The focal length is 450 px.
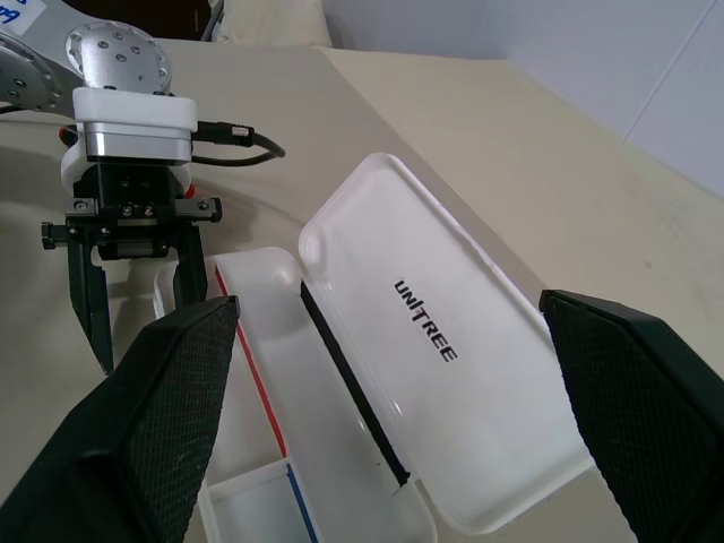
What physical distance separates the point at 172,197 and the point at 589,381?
0.668 feet

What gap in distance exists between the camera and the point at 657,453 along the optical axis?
65mm

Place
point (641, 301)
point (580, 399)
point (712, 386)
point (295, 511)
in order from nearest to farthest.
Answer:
point (712, 386) → point (580, 399) → point (295, 511) → point (641, 301)

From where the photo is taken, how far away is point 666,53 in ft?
2.060

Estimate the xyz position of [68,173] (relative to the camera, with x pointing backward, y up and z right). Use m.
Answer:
(-0.215, 0.048, -0.140)

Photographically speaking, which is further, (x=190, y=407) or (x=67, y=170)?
(x=67, y=170)

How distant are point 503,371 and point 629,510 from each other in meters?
0.114

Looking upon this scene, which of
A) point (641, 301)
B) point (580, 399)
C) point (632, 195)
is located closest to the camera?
point (580, 399)

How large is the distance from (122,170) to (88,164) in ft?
0.055

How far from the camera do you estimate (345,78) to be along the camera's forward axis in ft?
1.921

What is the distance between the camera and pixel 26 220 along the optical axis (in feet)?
0.923

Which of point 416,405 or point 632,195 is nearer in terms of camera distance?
point 416,405

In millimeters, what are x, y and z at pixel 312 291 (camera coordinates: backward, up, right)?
(-268, -12, -26)

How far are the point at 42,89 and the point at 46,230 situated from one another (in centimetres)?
7.9

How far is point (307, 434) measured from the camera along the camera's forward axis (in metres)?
0.216

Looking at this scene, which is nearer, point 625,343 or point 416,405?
point 625,343

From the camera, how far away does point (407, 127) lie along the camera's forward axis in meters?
0.512

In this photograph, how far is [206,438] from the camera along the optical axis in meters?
0.080

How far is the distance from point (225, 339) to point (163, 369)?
0.029m

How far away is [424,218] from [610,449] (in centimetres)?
15.4

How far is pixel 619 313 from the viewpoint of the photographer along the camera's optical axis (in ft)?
0.252

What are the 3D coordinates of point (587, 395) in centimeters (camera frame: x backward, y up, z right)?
(-8.3, -2.3, 4.4)

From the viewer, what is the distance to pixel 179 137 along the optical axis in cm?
21.3
